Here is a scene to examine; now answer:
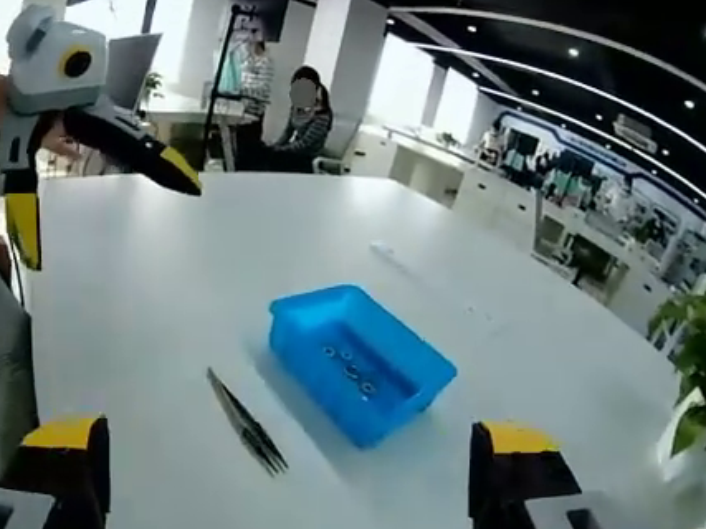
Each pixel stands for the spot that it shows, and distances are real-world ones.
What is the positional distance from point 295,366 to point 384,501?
158 mm

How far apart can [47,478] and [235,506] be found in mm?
189

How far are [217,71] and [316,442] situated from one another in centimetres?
202.4

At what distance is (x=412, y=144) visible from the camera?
351.8cm

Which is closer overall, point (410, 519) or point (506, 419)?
point (410, 519)

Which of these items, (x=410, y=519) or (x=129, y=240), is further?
(x=129, y=240)

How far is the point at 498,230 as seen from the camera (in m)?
2.51

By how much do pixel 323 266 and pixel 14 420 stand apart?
0.47 m

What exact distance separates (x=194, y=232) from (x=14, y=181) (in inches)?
16.11

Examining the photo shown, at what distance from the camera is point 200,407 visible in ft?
0.86

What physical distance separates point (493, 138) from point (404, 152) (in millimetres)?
2774

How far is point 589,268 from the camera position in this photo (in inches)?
119.80

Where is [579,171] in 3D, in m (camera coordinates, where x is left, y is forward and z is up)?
(-3.606, 4.504, 1.421)

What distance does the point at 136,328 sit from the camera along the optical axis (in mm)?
311

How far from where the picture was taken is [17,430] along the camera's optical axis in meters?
0.16

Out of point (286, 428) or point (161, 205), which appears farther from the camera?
point (161, 205)

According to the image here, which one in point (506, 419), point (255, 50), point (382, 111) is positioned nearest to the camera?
point (506, 419)

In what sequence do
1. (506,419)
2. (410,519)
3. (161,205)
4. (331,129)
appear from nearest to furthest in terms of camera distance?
(410,519) < (506,419) < (161,205) < (331,129)

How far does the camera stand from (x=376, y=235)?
0.76m

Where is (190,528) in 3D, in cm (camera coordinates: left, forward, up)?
(10.0, 16.7, -17.9)

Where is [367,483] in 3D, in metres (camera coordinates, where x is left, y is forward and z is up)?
(-0.019, 0.248, -0.179)

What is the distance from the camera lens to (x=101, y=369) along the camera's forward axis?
248 millimetres

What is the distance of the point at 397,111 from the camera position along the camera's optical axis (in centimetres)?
510.9
